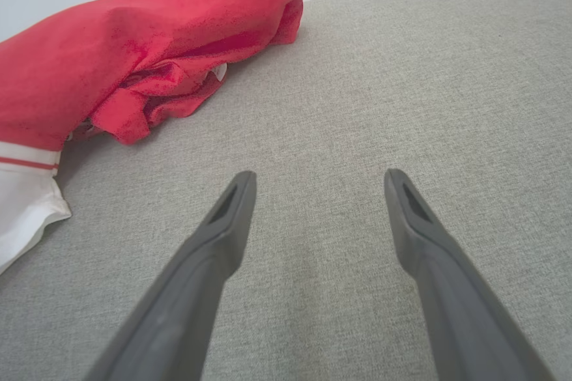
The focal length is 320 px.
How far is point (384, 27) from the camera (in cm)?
30.7
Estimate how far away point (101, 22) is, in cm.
21.7
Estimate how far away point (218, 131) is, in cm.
24.4
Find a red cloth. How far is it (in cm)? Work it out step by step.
Location: (111, 62)
Endpoints: (92, 2), (126, 143)
Size in the image = √((126 - 92)² + (143 - 2)²) = 145 px
Actual size ≈ 10.4 cm
Depth = focal length × actual size / size in the image = 320 × 10.4 / 145 = 23.0 cm
